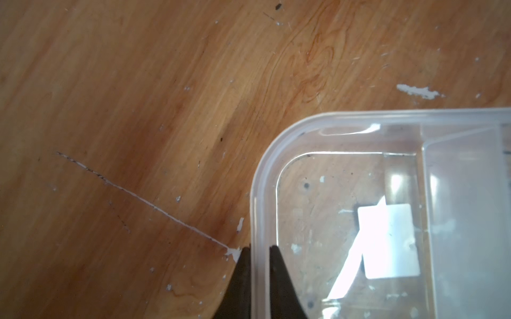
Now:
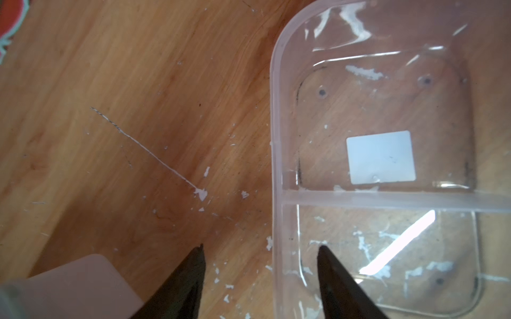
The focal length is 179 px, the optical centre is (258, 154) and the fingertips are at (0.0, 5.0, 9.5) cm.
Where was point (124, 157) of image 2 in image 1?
[115, 218]
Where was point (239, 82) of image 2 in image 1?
[271, 108]
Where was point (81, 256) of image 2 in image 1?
out of view
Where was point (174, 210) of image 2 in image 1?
[199, 282]
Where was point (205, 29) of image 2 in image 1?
[219, 46]
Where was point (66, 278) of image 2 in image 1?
out of view
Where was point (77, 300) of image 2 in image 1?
out of view
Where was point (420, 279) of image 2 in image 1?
out of view
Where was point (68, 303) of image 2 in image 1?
out of view
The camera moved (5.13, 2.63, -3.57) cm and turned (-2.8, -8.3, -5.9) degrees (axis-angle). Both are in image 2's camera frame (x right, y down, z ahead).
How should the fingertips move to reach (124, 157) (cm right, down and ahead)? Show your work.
In image 1: (115, 218)
Lens distortion: small, but non-square pixels can throw off triangulation
Estimated depth ≈ 19.7 cm
Right of the camera = (x − centre x) × depth / focal length = (124 − 258) × 19.7 / 179 = -14.7 cm
Down from the camera = (y − centre y) × depth / focal length = (157 − 154) × 19.7 / 179 = 0.3 cm
From the fingertips = (right, down, depth) − fingertips = (-14.7, 0.3, 19.7) − (0.0, 5.0, 9.5) = (-14.7, -4.7, 10.2) cm
Between the fingers? no
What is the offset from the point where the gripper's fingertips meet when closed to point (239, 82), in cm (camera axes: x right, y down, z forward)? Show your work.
In image 1: (271, 108)
Lens distortion: small
Without the rotation = (271, 108) rotated by (2.8, 8.3, 5.9) degrees = (303, 100)
Shift in x = 303 − 239 = 64 px
Pixels from centre = 303 − 258 = 45 px
Depth = (focal length × move right − pixels from centre × move ahead) / shift = (179 × 5.13 − 45 × (-3.57)) / 64 = (918.27 − (-160.65)) / 64 = 1078.92 / 64 = 16.9 cm
Right of the camera ≈ -1.8 cm
Down from the camera ≈ -6.4 cm
From the fingertips = (right, down, depth) − fingertips = (-1.8, -6.4, 16.9) − (0.0, 5.0, 9.5) = (-1.8, -11.4, 7.4) cm
Between the fingers? no
